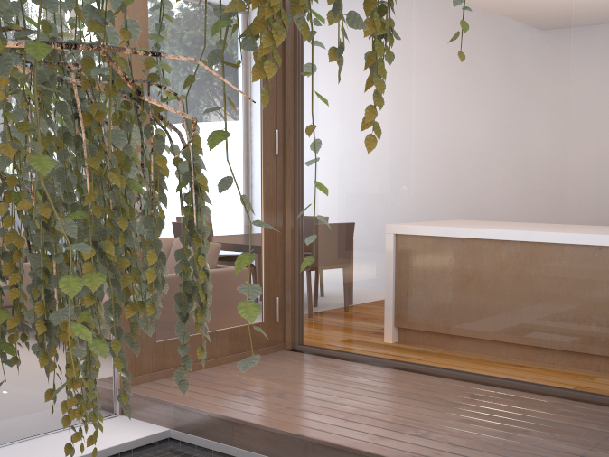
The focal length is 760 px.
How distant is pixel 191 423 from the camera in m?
3.69

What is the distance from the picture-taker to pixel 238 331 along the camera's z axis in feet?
14.9

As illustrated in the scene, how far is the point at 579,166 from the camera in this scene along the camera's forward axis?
3.42m

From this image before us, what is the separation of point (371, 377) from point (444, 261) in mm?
722

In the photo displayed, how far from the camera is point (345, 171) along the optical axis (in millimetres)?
4486

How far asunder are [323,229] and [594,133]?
1.80m

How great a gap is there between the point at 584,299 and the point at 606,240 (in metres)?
0.31

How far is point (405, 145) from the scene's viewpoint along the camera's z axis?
4.17 m

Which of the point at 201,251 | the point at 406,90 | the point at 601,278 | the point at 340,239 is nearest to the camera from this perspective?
the point at 201,251

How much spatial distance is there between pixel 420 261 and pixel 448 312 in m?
0.33

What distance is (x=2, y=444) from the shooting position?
370 centimetres

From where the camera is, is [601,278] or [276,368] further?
[276,368]

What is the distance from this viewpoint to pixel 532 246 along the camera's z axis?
11.9ft

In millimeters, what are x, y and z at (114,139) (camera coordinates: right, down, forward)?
(-258, -121, 1170)

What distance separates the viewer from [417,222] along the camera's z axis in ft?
13.5

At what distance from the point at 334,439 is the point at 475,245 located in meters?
1.32

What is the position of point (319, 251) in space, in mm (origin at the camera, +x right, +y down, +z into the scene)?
(91, 139, 4661)

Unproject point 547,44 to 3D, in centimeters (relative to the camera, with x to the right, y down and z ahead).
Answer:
(112, -89, 353)

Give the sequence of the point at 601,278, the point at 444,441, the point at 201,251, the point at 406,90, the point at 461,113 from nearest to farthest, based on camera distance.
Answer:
the point at 201,251, the point at 444,441, the point at 601,278, the point at 461,113, the point at 406,90

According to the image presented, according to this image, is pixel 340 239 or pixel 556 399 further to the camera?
pixel 340 239

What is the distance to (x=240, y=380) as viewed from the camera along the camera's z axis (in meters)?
4.10

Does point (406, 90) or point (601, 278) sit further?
point (406, 90)

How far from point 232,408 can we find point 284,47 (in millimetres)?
2182
